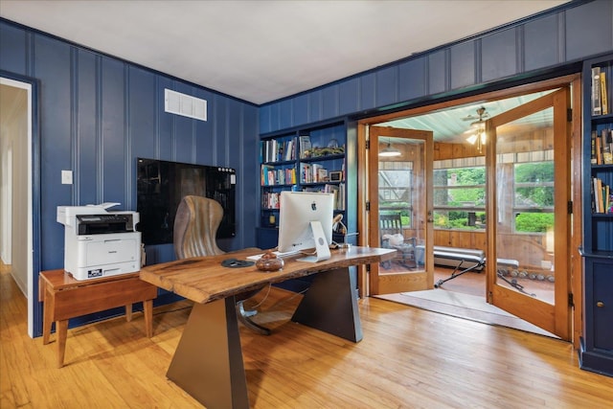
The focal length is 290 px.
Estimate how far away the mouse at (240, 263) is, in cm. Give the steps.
Edges: (221, 263), (254, 263)
True span ≈ 21.6 cm
Apparent span = 254 - 221 = 33 px
Depth = focal length × true span / apparent span = 290 × 21.6 / 33 = 189.8 cm
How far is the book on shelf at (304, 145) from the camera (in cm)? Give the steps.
Edges: (305, 135), (305, 158)
True span ≈ 30.8 cm
Apparent span = 158 - 135 = 23 px
Depth = focal length × true span / apparent span = 290 × 30.8 / 23 = 388.3 cm
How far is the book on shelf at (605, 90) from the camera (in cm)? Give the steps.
Edges: (603, 71), (606, 114)
True span ≈ 29.5 cm
Apparent span = √((606 - 603)² + (114 - 71)²) = 43 px
Depth = focal length × true span / apparent span = 290 × 29.5 / 43 = 199.0 cm
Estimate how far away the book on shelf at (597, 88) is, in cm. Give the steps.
Edges: (595, 66), (597, 115)
True span ≈ 33.8 cm
Apparent span = √((597 - 595)² + (115 - 66)²) = 49 px
Depth = focal length × true span / apparent span = 290 × 33.8 / 49 = 200.0 cm
